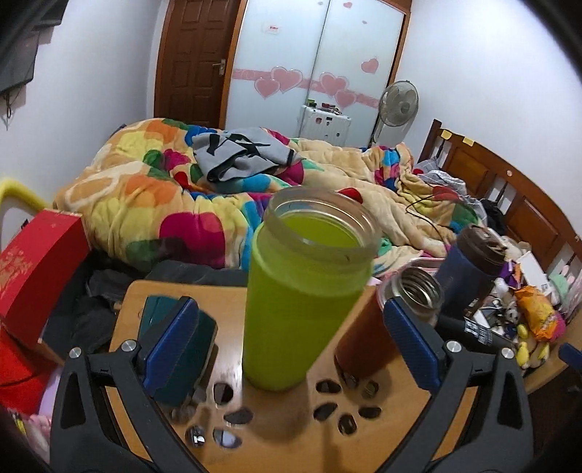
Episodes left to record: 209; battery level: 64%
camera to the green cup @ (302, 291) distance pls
Approximately 8.7 cm
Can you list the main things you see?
I see a green cylinder, a dark green object, a reddish-brown cylinder, a dark blue cylinder, a wooden surface, a bed with colourful bedding, a fan, a wardrobe and a door.
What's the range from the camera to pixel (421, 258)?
Approximately 49.1 cm
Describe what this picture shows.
Your gripper's two dark fingers reach towards a few cup-like objects on a wooden surface in a cluttered bedroom.
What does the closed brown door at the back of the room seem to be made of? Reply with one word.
Wood
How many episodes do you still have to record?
209 episodes
